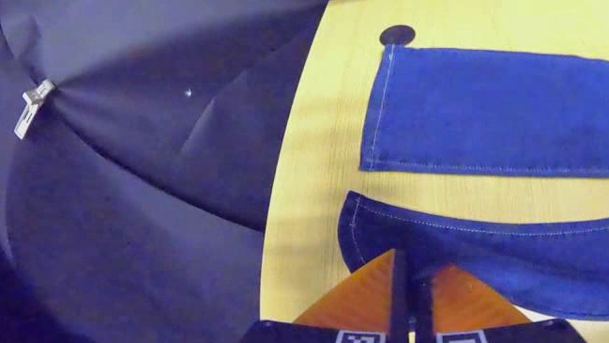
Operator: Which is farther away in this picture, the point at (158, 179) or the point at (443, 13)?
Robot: The point at (158, 179)
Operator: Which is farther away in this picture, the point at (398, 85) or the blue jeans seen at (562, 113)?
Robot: The point at (398, 85)
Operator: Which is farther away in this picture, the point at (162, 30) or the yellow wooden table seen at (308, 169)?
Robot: The point at (162, 30)
